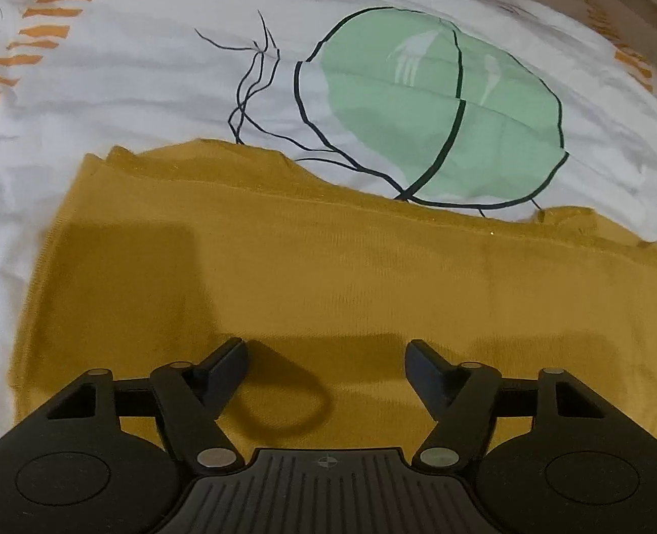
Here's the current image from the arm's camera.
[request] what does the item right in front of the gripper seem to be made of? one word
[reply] fabric
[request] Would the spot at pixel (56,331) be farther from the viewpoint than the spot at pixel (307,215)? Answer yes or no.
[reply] no
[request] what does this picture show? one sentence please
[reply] a black gripper is held over a mustard-yellow piece of cloth lying on a white printed sheet with a green and black design.
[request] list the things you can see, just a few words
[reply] yellow cloth, white patterned sheet, black gripper
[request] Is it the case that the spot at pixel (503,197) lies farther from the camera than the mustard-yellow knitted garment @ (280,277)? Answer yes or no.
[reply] yes
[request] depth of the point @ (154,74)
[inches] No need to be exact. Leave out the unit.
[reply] 10
